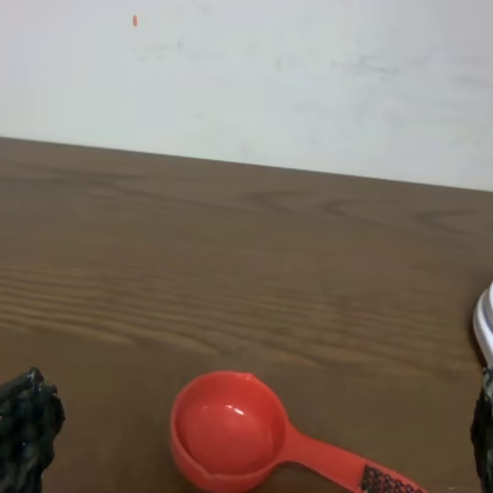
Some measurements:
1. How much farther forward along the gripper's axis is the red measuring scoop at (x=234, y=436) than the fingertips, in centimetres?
To be level with the red measuring scoop at (x=234, y=436), the gripper must still advance 11.7 cm.
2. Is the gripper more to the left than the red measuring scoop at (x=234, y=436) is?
Nope.
